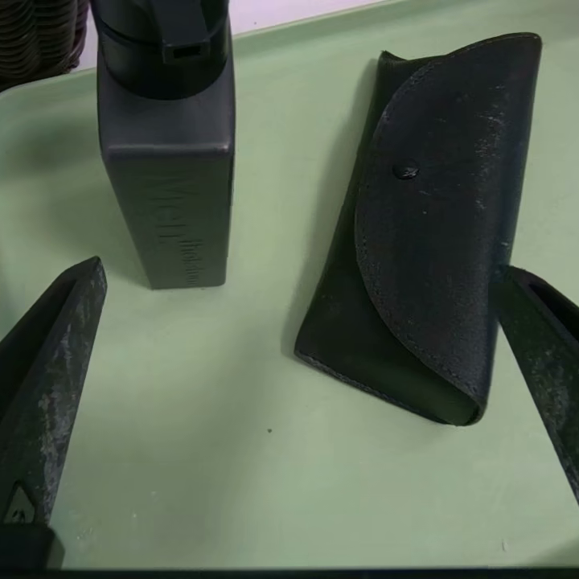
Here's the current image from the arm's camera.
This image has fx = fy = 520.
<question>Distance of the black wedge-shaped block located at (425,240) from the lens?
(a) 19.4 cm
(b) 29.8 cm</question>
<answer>(a) 19.4 cm</answer>
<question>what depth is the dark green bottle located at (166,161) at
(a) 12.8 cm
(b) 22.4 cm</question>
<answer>(a) 12.8 cm</answer>
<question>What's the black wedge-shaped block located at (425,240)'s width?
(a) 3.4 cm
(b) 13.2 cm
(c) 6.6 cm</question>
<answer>(c) 6.6 cm</answer>
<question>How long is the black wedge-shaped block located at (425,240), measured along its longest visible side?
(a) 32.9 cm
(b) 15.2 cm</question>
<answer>(b) 15.2 cm</answer>
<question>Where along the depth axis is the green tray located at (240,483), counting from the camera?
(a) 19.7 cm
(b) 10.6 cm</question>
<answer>(a) 19.7 cm</answer>
